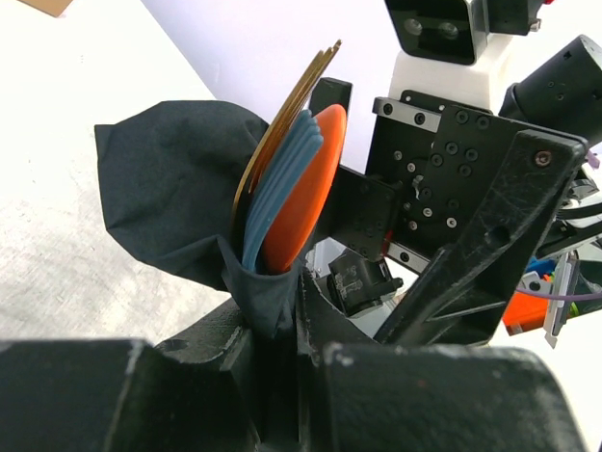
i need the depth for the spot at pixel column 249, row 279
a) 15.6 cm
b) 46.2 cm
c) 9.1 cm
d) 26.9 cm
c
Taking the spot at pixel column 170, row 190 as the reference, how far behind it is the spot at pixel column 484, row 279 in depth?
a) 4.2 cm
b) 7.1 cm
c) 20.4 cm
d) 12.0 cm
b
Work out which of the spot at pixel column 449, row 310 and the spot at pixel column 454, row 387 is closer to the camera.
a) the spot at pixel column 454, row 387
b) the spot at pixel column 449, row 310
a
